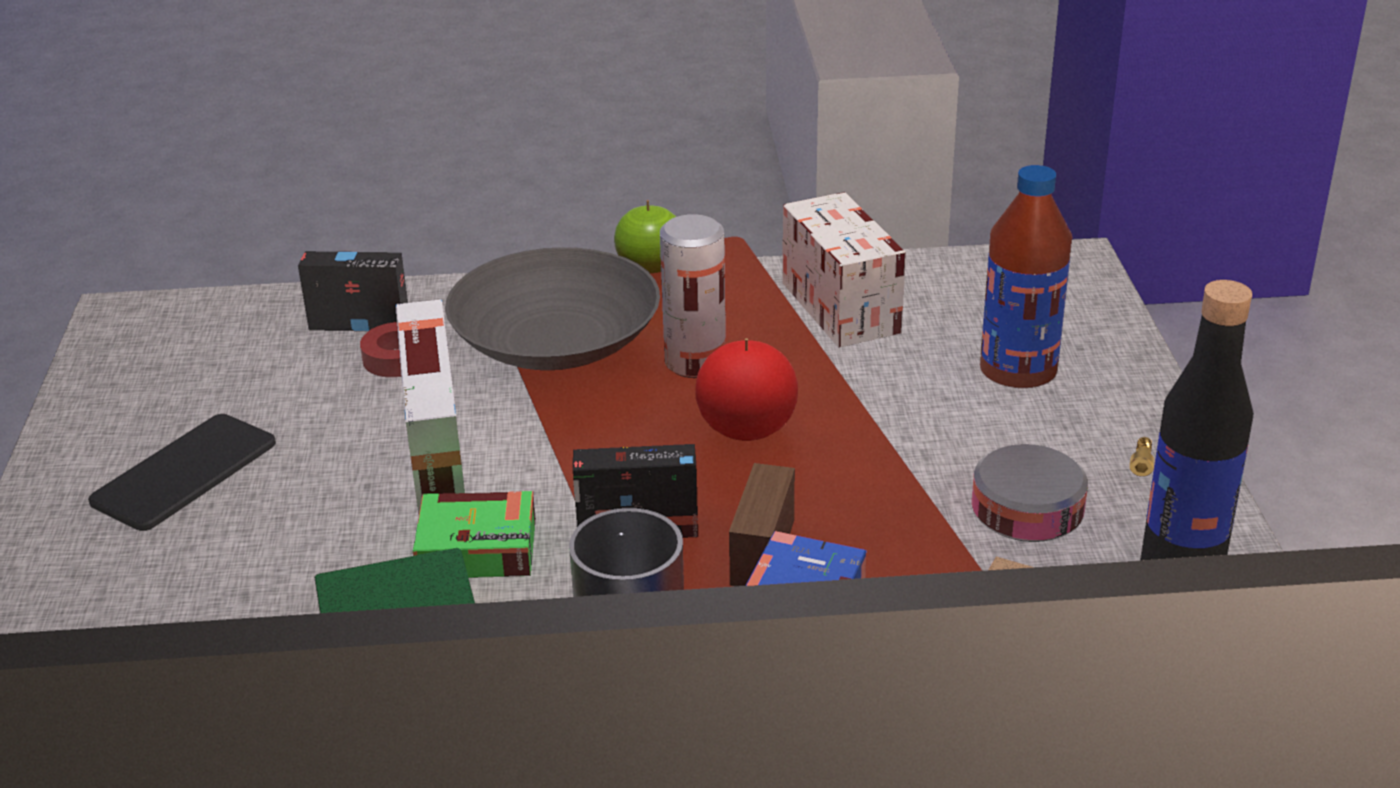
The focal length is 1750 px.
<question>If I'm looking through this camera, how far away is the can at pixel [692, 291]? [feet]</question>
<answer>4.7 feet</answer>
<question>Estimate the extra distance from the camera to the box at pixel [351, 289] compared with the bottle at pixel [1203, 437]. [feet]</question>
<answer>1.2 feet</answer>
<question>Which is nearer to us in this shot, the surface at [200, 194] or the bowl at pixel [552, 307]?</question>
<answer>the bowl at pixel [552, 307]</answer>
